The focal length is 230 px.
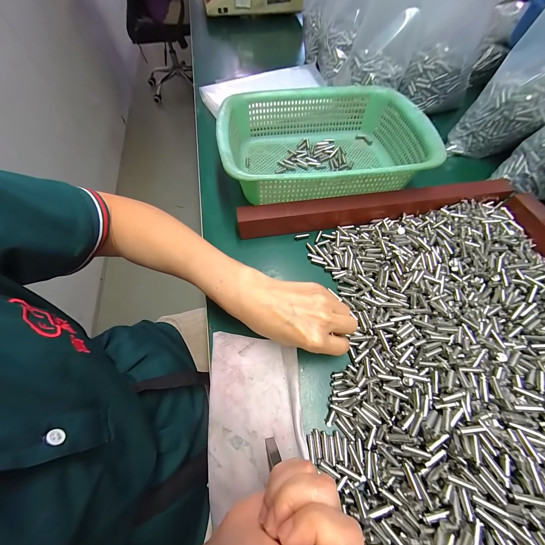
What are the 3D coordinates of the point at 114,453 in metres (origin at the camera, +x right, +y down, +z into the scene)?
(-0.133, 0.152, 0.194)

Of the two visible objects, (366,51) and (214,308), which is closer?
(214,308)

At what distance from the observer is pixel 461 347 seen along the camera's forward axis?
22.4 centimetres

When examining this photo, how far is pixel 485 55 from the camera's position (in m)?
0.51

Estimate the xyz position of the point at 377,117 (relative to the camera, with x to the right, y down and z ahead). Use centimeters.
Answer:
(18.5, -27.3, 40.6)

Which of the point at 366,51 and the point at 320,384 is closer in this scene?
the point at 320,384

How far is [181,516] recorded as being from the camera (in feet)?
0.94

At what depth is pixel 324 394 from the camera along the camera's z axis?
0.768 feet

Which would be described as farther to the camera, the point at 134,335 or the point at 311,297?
the point at 134,335

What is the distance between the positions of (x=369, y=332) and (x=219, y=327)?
0.17 m

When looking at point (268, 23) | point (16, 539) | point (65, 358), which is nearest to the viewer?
point (16, 539)

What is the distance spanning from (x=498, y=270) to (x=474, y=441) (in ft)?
0.62

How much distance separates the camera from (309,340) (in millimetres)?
195

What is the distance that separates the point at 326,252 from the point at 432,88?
1.368ft

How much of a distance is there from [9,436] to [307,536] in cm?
17.0

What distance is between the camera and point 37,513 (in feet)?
0.42

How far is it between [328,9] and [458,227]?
0.58 metres

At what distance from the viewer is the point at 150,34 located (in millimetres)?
1644

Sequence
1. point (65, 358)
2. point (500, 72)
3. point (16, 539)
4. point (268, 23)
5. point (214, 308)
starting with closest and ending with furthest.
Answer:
point (16, 539) < point (65, 358) < point (214, 308) < point (500, 72) < point (268, 23)

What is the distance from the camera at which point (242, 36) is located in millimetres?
781

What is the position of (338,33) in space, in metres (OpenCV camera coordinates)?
(0.143, -0.522, 0.503)

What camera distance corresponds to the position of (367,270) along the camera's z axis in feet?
0.94

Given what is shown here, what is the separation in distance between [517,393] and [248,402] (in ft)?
0.80
